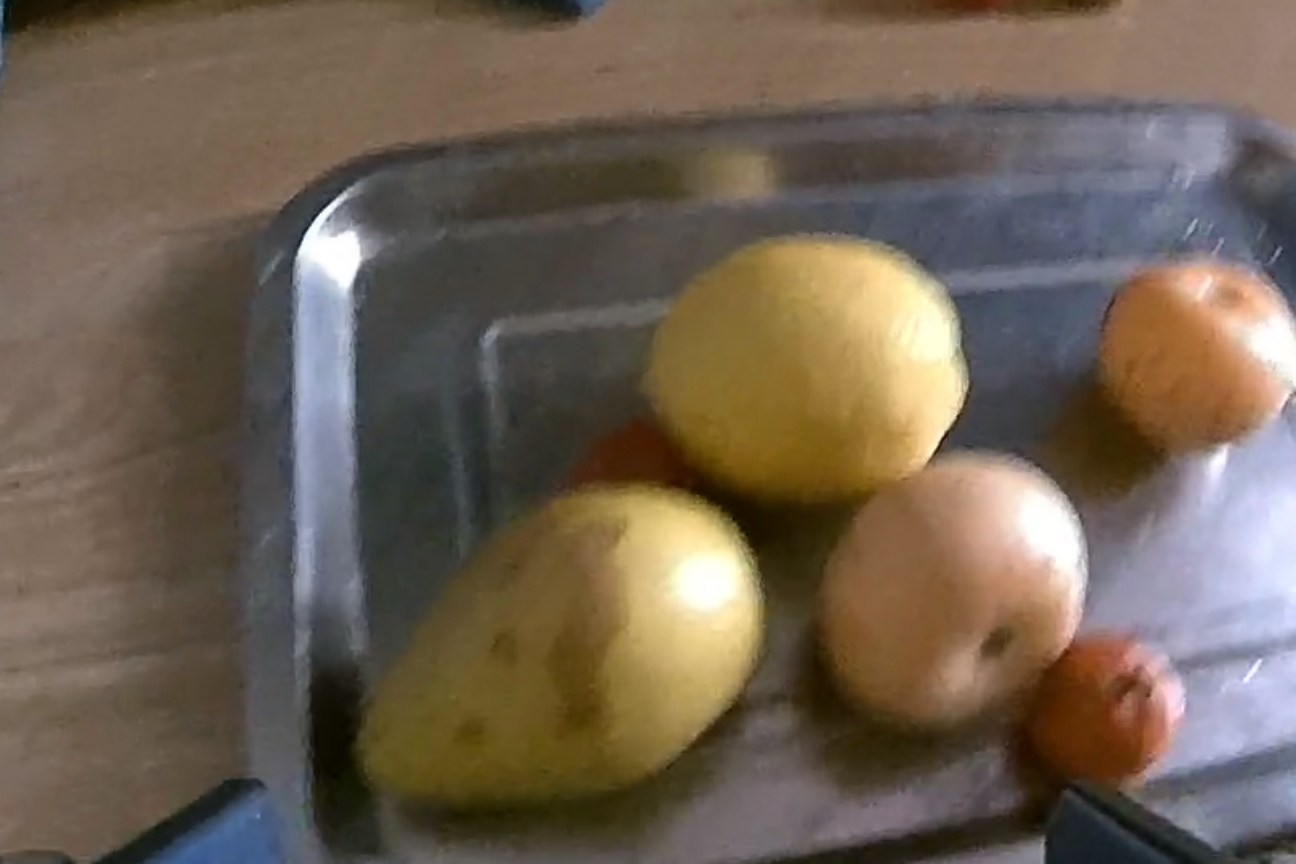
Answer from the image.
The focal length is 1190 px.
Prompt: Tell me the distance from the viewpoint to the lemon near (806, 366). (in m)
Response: Somewhere near 0.220 m.

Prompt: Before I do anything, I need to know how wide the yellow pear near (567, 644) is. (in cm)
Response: Around 4.9 cm, I'd say.

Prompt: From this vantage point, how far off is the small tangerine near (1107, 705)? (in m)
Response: Depth: 0.213 m.

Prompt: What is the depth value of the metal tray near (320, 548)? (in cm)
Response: It's roughly 23.7 cm from the lens.

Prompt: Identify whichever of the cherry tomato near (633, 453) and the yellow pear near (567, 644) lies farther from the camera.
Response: That's the cherry tomato.

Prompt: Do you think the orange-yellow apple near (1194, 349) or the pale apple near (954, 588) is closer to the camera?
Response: The pale apple is closer.

